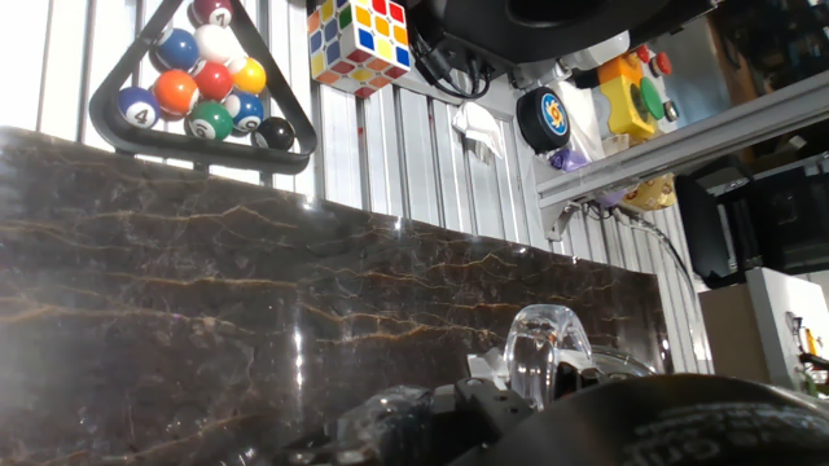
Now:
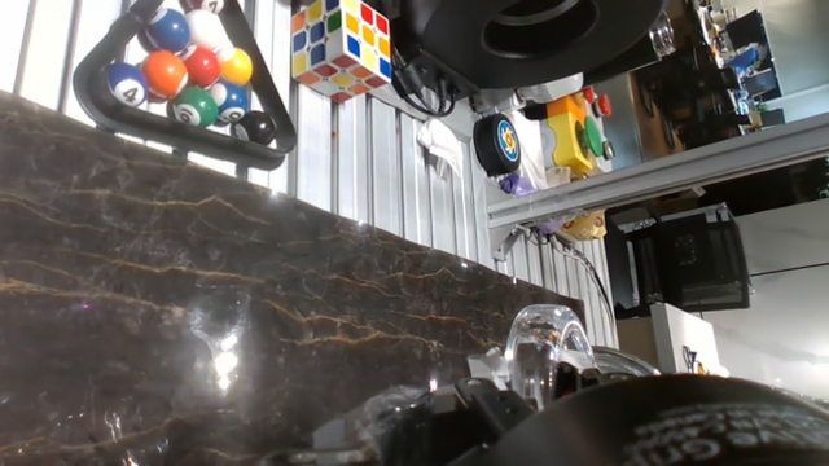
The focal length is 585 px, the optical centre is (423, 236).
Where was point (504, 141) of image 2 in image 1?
[550, 115]
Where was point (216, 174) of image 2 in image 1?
[239, 183]
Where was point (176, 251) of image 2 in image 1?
[203, 263]
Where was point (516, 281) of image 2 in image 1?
[575, 260]
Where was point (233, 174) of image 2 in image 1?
[257, 182]
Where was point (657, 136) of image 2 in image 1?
[746, 88]
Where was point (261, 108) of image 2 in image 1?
[280, 113]
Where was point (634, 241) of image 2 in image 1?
[726, 204]
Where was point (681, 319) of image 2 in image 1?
[783, 283]
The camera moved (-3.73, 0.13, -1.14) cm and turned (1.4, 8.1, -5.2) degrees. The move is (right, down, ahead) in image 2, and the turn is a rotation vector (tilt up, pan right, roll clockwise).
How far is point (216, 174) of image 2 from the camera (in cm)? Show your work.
In image 1: (239, 183)
Lens distortion: small
Corrected for the turn = (239, 183) rotated by (-1.4, -8.1, 5.2) degrees = (149, 174)
Disparity in x = 149 − 216 = -67 px
Pixels from centre = 149 − 423 = -274 px
Depth = (focal length × move right − pixels from centre × move ahead) ÷ disparity = (585 × (-3.73) − (-274) × (-1.14)) ÷ (-67) = (-2182.05 − 312.36) ÷ (-67) = -2494.41 ÷ (-67) = 37.2 cm
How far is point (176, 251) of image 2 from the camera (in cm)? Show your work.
In image 1: (203, 263)
Lens distortion: small
Corrected for the turn = (203, 263) rotated by (-1.4, -8.1, 5.2) degrees = (100, 254)
Disparity in x = 100 − 176 = -76 px
Pixels from centre = 100 − 423 = -323 px
Depth = (focal length × move right − pixels from centre × move ahead) ÷ disparity = (585 × (-3.73) − (-323) × (-1.14)) ÷ (-76) = (-2182.05 − 368.22) ÷ (-76) = -2550.27 ÷ (-76) = 33.6 cm
